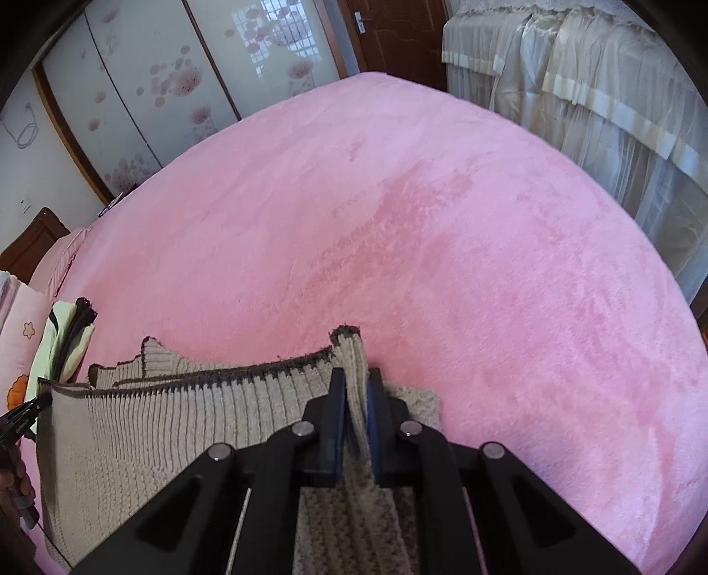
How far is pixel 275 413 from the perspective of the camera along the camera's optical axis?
0.422ft

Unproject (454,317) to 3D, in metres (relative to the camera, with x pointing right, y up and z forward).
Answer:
(0.058, -0.008, 0.154)

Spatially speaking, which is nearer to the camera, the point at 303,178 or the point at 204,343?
the point at 204,343

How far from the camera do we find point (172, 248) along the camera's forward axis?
327mm

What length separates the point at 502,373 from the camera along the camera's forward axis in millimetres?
126

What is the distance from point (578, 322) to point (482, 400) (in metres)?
0.081

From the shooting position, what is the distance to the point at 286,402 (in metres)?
0.131

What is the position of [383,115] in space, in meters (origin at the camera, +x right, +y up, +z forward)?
(0.047, 0.326, 0.384)

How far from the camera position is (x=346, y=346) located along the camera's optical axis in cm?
13.5

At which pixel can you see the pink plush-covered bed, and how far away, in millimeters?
(442, 220), 200 millimeters

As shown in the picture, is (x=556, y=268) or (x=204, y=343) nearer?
(x=556, y=268)

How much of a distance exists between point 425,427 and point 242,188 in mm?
408

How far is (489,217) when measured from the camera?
188 mm

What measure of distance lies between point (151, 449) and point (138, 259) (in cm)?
37.9

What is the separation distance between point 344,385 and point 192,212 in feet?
1.430

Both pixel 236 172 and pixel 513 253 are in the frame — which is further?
pixel 236 172

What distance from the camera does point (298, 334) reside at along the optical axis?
0.179 metres

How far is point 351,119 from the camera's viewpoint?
1.372 ft
